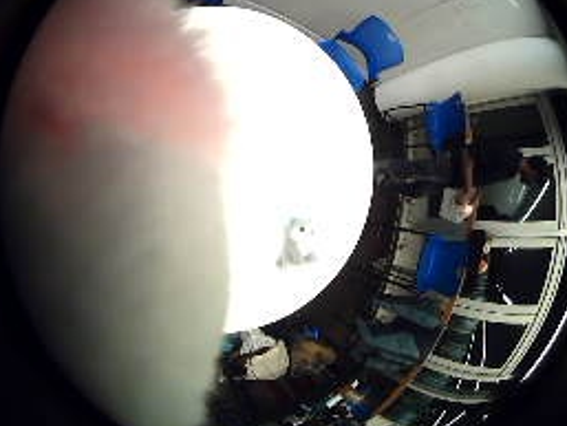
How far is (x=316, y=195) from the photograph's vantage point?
513 mm

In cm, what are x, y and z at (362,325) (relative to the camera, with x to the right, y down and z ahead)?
(63.1, 98.3, 117.3)

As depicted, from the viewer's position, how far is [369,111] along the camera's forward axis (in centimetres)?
164.0

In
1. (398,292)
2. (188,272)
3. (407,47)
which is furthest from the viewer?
(398,292)

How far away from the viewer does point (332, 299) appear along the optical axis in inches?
64.04

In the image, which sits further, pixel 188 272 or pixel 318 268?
pixel 318 268

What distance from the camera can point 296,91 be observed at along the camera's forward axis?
0.434 meters

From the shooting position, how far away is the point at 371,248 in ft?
6.126

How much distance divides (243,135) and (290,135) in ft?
0.463

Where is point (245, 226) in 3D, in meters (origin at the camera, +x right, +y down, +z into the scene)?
(-0.098, 0.036, 0.431)

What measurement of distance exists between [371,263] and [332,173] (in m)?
1.844

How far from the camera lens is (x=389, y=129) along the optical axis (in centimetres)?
186.1

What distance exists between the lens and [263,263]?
0.466m

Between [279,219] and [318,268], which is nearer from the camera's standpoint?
[279,219]

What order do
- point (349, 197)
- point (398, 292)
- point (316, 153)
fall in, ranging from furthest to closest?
1. point (398, 292)
2. point (349, 197)
3. point (316, 153)

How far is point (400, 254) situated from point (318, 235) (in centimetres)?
242.3

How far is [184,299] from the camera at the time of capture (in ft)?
1.249

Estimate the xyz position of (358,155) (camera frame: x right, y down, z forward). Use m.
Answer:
(0.296, -0.219, 0.578)

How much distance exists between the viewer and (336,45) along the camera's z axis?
811 mm

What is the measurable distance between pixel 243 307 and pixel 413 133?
327.0 cm

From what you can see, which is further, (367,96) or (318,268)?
(367,96)

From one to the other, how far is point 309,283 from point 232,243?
294 mm

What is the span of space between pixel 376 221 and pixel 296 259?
1.818 m
